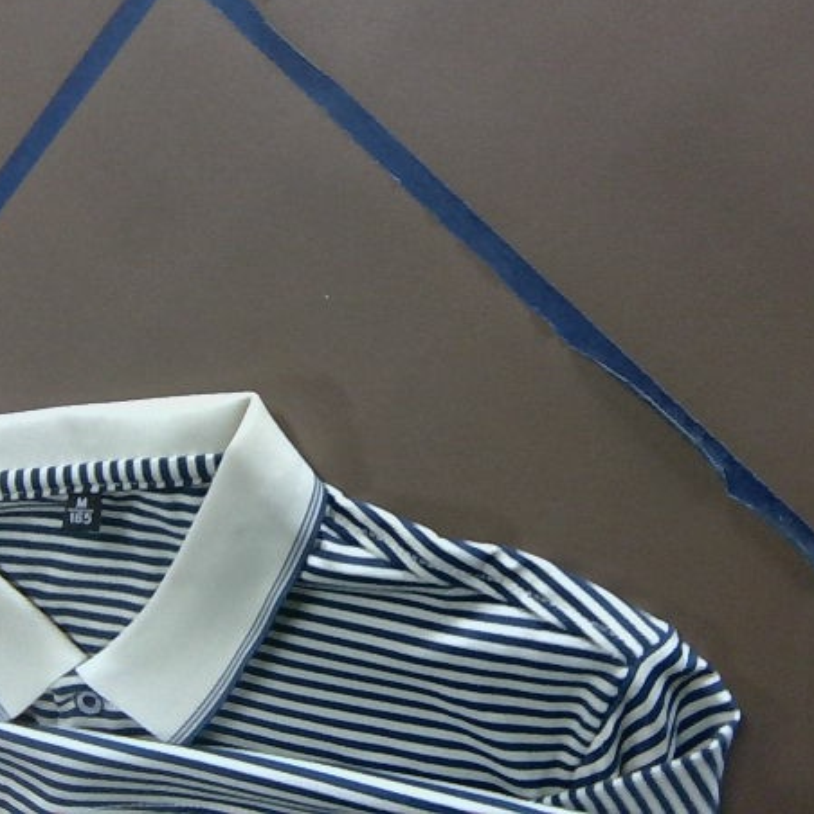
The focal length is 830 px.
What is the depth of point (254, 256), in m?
0.289
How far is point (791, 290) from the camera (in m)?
0.245
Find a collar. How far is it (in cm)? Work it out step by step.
Position in the image: (168, 670)
Edge pixels: (78, 406), (105, 696)
Span in the image = sqrt((105 - 78)**2 + (696 - 406)**2) = 291 px
Actual span ~ 9.8 cm
Depth = focal length * actual span / span in the image = 830 * 9.8 / 291 = 28.0 cm
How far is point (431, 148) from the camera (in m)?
0.270
